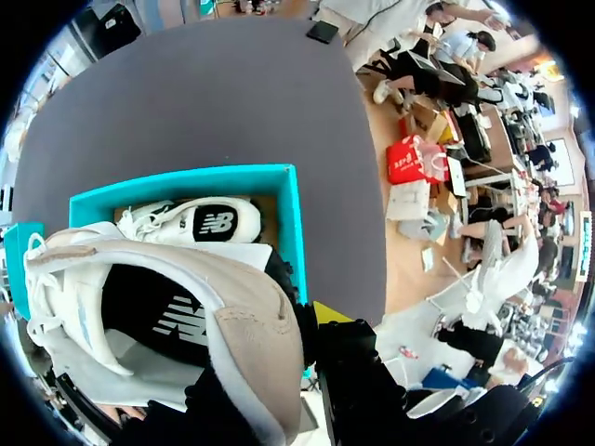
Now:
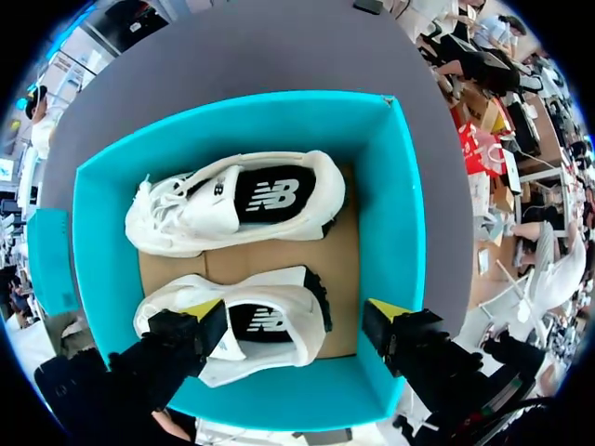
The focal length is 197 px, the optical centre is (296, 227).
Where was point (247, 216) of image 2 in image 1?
[200, 237]
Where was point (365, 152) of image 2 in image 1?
[278, 196]
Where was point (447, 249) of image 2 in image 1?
[356, 257]
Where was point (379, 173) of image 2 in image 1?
[284, 211]
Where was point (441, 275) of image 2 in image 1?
[351, 277]
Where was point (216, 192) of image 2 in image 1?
[181, 226]
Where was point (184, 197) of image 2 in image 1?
[159, 227]
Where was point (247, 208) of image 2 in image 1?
[200, 231]
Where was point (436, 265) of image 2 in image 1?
[346, 269]
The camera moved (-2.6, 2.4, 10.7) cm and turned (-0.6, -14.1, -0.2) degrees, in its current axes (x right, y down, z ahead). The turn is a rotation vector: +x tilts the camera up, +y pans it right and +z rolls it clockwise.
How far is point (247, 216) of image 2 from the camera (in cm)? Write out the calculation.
In image 1: (200, 237)
Lens distortion: too large to triangulate
Depth by eye ≈ 20.9 cm
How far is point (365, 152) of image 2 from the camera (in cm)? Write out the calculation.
In image 1: (278, 196)
Lens distortion: too large to triangulate
Depth by eye ≈ 19.5 cm
